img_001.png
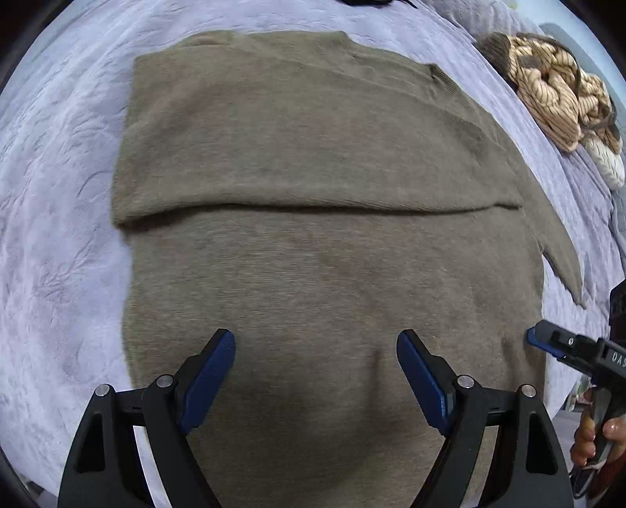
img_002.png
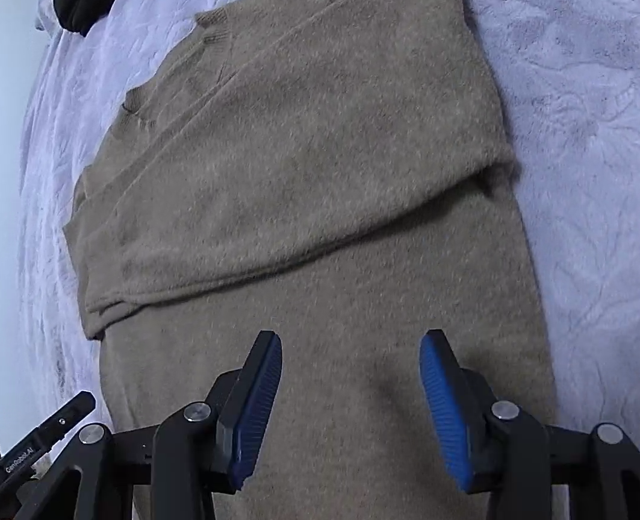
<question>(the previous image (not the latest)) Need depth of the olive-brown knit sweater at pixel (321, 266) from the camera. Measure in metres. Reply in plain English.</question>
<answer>Estimated at 0.131 meters.</answer>
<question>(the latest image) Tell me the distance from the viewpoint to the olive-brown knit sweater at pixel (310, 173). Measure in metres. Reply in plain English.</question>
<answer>It's about 0.189 meters away.</answer>
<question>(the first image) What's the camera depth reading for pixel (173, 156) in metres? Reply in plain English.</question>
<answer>Its depth is about 0.114 meters.</answer>
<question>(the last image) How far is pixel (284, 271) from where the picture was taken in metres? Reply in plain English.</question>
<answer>Maybe 0.197 meters.</answer>
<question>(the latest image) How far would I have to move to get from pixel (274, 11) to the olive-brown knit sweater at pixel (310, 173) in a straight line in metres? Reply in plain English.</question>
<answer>Straight line: 0.127 meters.</answer>
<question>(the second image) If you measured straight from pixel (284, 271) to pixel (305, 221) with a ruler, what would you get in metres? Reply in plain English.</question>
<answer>It comes to 0.029 meters.</answer>
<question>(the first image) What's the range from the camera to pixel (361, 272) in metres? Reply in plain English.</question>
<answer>About 0.138 meters.</answer>
